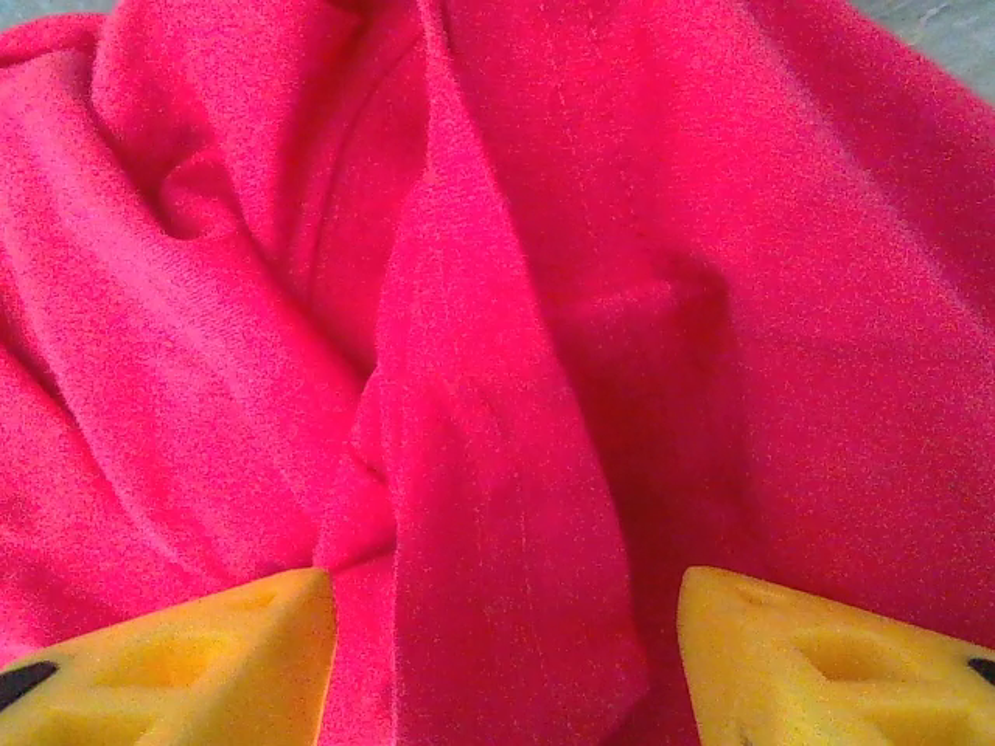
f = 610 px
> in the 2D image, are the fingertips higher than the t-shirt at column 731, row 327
No.
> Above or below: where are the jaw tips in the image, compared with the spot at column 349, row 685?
The jaw tips appear above the spot at column 349, row 685 in the image.
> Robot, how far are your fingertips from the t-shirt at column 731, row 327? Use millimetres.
I'd put it at 58 mm.
